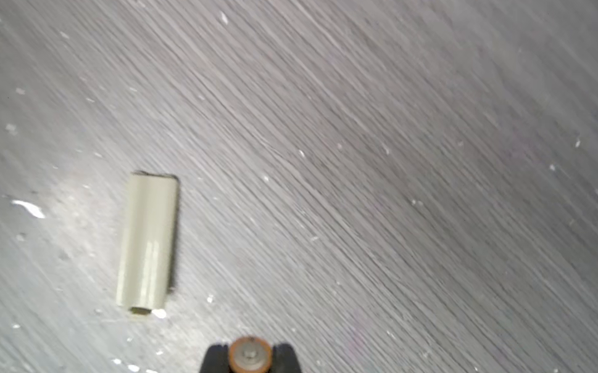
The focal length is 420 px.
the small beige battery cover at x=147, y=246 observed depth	18.9 centimeters.
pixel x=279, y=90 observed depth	18.7 centimeters.
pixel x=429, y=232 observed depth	19.7 centimeters.
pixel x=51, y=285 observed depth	19.4 centimeters.
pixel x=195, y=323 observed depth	19.9 centimeters.
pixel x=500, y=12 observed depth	18.7 centimeters.
